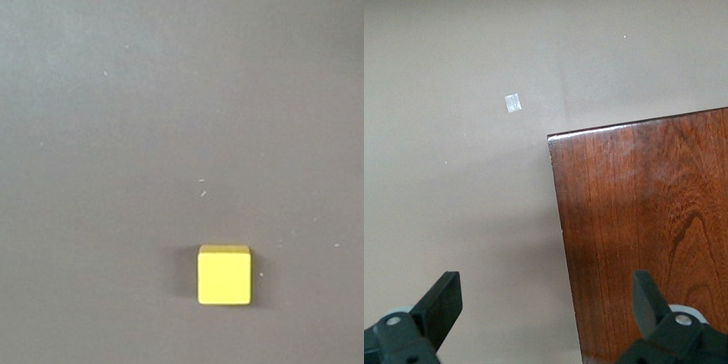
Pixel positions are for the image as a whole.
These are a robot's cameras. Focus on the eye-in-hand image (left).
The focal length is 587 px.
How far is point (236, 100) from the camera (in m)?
0.594
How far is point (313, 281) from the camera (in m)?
0.611
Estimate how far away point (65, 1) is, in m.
0.582
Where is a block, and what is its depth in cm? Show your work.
Location: (225, 275)
Opposite edges: (224, 245), (224, 305)
Apparent span = 305 - 245 = 60 px
Actual span ~ 5.8 cm
Distance = focal length * actual span / apparent span = 587 * 5.8 / 60 = 56.7 cm
